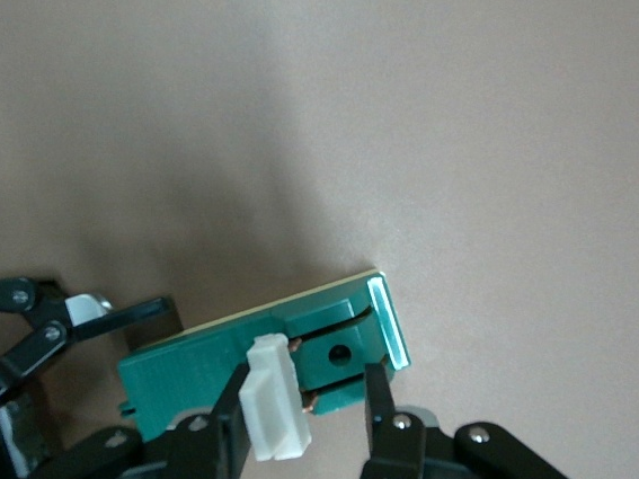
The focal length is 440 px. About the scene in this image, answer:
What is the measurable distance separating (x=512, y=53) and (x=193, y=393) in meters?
0.221

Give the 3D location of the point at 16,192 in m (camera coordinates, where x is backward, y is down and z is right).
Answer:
(-0.211, -0.022, -0.143)

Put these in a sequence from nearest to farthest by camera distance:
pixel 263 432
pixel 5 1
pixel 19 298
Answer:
pixel 263 432
pixel 19 298
pixel 5 1

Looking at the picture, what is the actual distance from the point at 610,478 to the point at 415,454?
19.0 cm

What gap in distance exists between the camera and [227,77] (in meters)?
0.213

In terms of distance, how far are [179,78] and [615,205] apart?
23.0 centimetres

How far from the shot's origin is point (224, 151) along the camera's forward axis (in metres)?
0.213

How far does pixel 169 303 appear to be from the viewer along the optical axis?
21.2 centimetres

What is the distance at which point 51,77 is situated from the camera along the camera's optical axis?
0.211 metres

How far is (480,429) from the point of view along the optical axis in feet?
0.358

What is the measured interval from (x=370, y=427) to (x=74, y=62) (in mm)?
209

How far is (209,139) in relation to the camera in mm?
213

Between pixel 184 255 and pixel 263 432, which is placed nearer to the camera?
pixel 263 432

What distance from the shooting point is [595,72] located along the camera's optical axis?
8.55 inches

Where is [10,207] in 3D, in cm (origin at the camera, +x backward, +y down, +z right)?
(-21.1, -1.5, -14.6)

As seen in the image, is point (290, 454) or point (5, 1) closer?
point (290, 454)

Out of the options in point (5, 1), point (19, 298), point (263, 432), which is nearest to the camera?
point (263, 432)

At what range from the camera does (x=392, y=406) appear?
12.9 centimetres

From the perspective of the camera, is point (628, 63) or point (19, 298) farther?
point (628, 63)

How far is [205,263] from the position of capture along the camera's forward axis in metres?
0.214

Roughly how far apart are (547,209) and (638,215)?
0.050m

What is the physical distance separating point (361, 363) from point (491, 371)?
0.293 feet

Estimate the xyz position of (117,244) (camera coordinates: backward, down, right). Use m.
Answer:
(-0.213, 0.002, -0.096)
